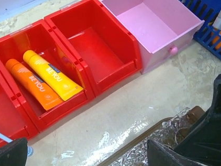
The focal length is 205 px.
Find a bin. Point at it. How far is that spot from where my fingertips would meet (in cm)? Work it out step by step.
Where the fingertips would meet: at (86, 144), depth ≈ 14.8 cm
Bin: at (83, 14), depth ≈ 44.1 cm
Ahead = object depth - fingertip depth = 44.1 - 14.8 = 29.3 cm
Right of the fingertips ≈ -2.1 cm
Down from the fingertips ≈ -23.2 cm
Distance = √(ahead² + right² + down²) = √(29.3² + (-2.1)² + (-23.2)²) = 37.4 cm
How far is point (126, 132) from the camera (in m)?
0.399
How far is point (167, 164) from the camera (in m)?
0.105
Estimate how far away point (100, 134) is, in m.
0.394
